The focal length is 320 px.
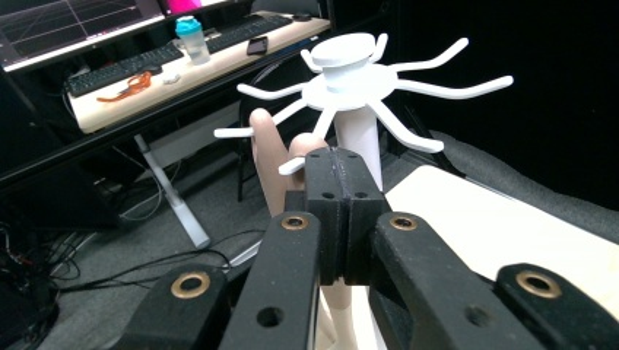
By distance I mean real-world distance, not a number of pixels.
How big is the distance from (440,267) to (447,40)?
147.7 centimetres

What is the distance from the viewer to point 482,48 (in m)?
1.21

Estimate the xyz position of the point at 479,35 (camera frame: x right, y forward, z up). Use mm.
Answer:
(652, 1190, 528)

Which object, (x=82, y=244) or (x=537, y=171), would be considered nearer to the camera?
(x=537, y=171)

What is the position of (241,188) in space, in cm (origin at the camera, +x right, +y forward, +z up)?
(-32.0, 153.5, -6.9)

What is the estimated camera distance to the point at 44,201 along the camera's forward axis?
1453 mm

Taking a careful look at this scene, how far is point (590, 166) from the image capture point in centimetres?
110.7

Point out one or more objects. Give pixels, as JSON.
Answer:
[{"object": "white rack", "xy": [349, 80]}, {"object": "spatula", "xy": [270, 156]}]

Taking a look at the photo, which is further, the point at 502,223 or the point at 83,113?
the point at 83,113

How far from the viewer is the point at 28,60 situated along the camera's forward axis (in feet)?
3.83

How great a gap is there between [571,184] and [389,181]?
0.72m

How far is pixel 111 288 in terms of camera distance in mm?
1374

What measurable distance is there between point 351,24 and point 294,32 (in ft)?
0.77

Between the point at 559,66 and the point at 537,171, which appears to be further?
the point at 537,171

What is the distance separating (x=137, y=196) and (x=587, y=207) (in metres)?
2.16

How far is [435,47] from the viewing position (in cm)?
136.7

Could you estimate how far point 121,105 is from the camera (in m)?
0.99

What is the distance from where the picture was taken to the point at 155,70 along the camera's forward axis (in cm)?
117.8
